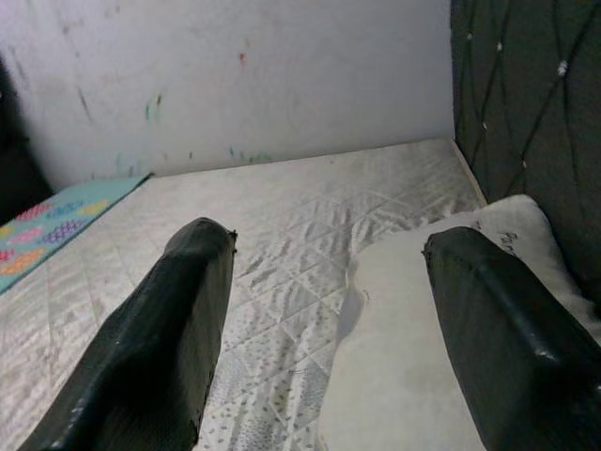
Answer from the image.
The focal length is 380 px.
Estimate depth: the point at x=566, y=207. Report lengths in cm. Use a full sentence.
The camera sees the point at x=566, y=207 at a depth of 47.3 cm.
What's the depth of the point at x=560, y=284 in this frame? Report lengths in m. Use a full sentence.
The z-distance from the camera to the point at x=560, y=284 is 0.418 m.
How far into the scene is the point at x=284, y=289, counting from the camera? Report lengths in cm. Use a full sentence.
From where the picture was taken, the point at x=284, y=289 is about 76.6 cm away.
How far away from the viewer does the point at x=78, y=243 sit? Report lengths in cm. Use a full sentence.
The point at x=78, y=243 appears at a camera distance of 118.9 cm.
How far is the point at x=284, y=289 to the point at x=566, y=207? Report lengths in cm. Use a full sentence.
The point at x=566, y=207 lies at a distance from the point at x=284, y=289 of about 48.9 cm.
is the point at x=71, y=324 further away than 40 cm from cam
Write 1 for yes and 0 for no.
1
